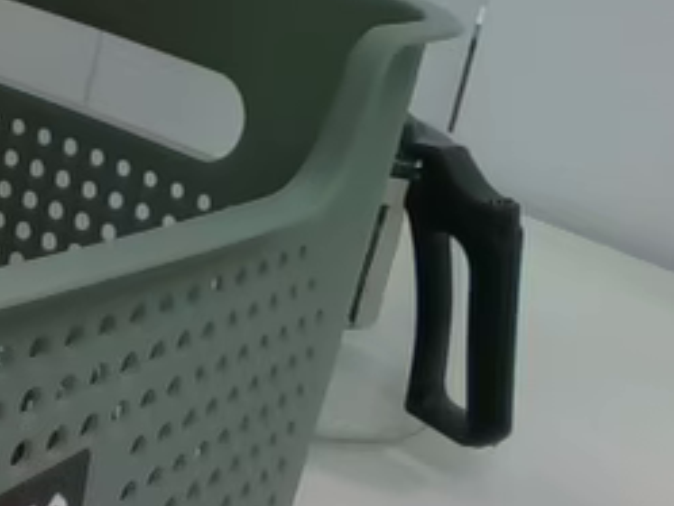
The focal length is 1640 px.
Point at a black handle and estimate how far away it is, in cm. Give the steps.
Pixel: (450, 201)
Endpoints: (462, 146), (465, 444)
Size in pixels = √((465 - 462)² + (444 - 146)²) = 298 px
Real size ≈ 11.0 cm
Depth = focal length × real size / size in pixels = 1640 × 11.0 / 298 = 60.5 cm
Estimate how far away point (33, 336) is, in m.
0.282
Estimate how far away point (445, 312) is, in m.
0.624
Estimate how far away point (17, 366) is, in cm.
28.2
